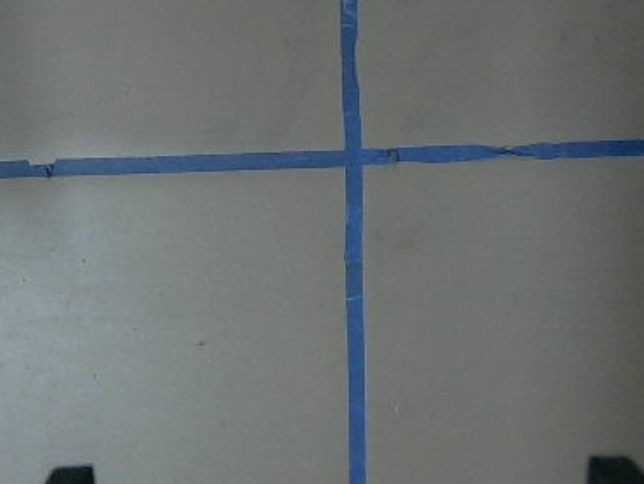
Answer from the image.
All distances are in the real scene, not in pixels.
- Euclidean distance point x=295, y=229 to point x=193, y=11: 141 mm
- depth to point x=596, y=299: 501 mm
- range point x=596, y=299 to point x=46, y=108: 346 mm
